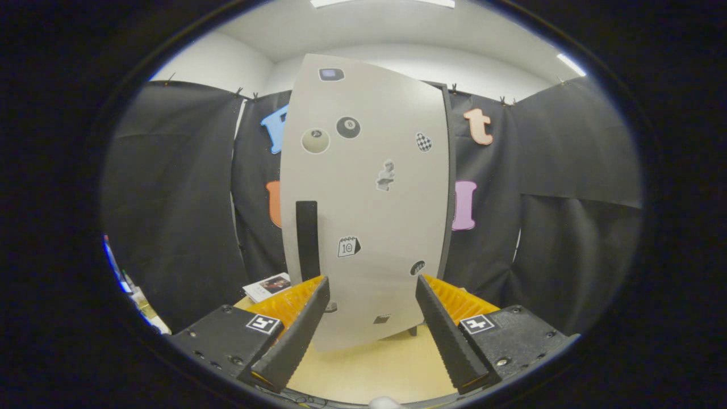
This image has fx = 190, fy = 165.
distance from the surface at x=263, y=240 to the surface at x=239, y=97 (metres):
1.192
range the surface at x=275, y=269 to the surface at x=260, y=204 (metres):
0.471
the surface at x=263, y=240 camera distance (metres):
1.003
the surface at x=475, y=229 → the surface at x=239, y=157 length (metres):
1.590
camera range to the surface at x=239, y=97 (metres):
0.829
